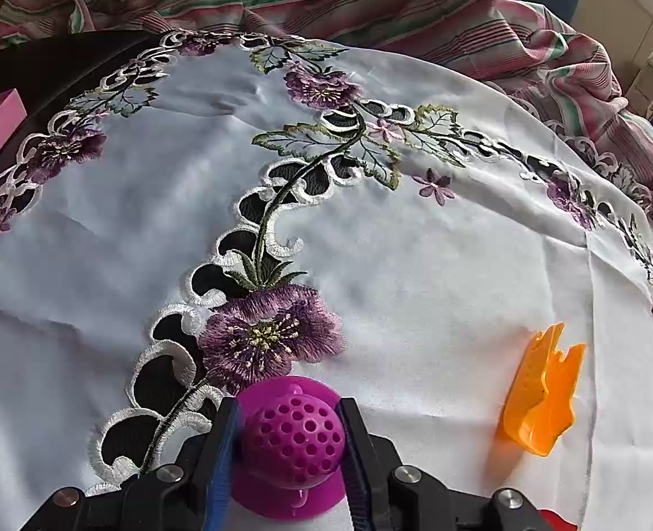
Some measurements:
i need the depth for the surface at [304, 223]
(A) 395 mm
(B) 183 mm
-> B
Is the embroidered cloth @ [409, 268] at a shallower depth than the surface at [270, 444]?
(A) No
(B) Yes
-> A
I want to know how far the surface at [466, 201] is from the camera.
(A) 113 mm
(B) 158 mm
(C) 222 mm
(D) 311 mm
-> C
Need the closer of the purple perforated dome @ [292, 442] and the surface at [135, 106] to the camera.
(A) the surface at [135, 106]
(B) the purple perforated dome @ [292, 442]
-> B
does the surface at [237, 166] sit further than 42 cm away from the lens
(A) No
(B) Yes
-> A
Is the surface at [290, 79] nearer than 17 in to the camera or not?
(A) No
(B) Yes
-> B
